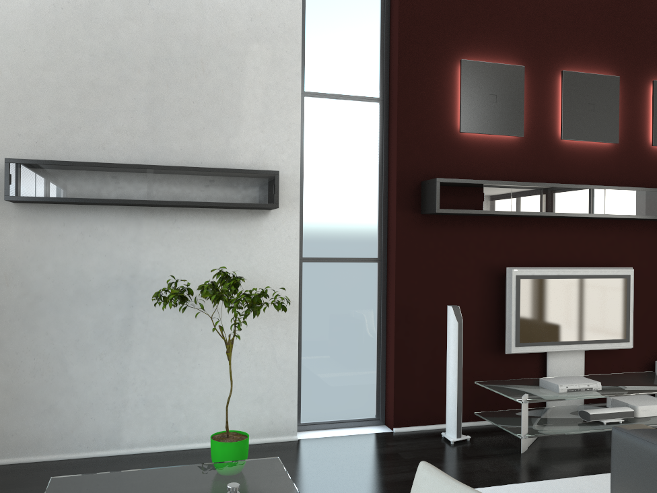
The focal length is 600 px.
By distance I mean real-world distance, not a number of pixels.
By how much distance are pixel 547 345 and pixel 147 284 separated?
369cm

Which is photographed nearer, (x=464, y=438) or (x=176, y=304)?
(x=176, y=304)

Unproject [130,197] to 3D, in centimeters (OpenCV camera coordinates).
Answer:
(-149, -37, 449)

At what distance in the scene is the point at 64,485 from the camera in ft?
7.61

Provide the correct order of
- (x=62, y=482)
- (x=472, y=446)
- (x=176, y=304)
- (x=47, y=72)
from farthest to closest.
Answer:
1. (x=472, y=446)
2. (x=47, y=72)
3. (x=176, y=304)
4. (x=62, y=482)

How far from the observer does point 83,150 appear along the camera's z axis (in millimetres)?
4666

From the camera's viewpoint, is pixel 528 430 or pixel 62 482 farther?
pixel 528 430

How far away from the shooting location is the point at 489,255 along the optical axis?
5706 millimetres

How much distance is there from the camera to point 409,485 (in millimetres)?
4222

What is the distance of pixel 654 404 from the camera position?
5.58 m

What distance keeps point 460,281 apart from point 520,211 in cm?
84

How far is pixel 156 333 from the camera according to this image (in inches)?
190

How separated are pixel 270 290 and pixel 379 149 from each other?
1688mm

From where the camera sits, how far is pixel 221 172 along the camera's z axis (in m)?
4.67

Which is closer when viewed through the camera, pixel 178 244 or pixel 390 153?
pixel 178 244

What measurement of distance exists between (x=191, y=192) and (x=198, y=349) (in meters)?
1.31

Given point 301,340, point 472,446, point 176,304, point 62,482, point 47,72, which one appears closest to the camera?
point 62,482

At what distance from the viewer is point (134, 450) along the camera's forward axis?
4.77 metres

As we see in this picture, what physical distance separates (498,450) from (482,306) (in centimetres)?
133

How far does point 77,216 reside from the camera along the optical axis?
4654mm

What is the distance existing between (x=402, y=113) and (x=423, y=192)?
2.43ft

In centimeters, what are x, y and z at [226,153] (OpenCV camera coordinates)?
(-85, -77, 499)

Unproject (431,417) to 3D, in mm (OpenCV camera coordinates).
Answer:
(950, 1586, 5539)
